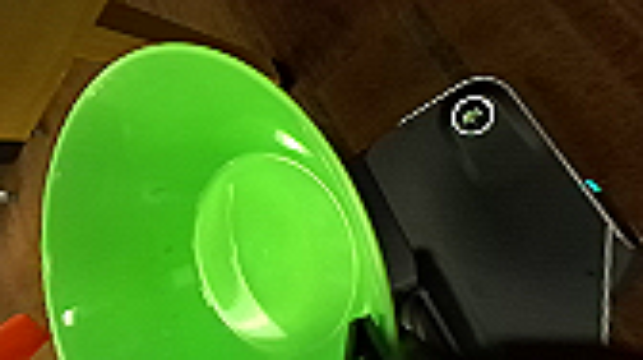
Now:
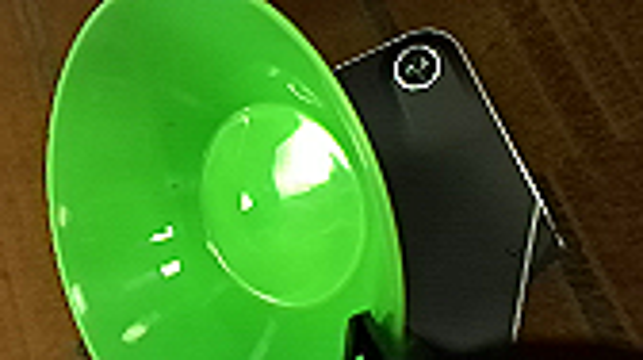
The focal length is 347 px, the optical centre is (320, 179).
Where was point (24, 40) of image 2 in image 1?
hidden
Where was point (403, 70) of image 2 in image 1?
[461, 118]
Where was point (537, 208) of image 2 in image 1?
[609, 233]
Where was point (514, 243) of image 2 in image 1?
[592, 264]
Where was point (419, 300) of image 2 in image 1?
[506, 321]
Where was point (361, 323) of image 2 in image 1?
on the gripper
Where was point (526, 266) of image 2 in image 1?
[605, 287]
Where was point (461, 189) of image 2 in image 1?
[530, 221]
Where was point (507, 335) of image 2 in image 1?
[595, 351]
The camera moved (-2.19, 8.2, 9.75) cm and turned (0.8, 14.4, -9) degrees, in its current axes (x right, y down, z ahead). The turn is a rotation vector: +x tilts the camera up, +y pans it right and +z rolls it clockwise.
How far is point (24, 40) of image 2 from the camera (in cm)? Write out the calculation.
Same point in image 1: hidden, so can't triangulate
Estimated depth ≈ 98.5 cm
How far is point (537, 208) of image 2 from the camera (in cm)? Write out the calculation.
Same point in image 1: (609, 233)
Lens distortion: small
Corrected for the turn = (609, 233) rotated by (-0.8, -14.4, 9) degrees = (476, 262)
Shift in x = 476 − 537 = -61 px
Pixels from centre = 476 − 320 = 156 px
Depth = (focal length × move right − pixels from centre × move ahead) / shift = (347 × (-2.19) − 156 × 9.75) / (-61) = (-759.93 − 1521) / (-61) = -2280.93 / (-61) = 37.4 cm
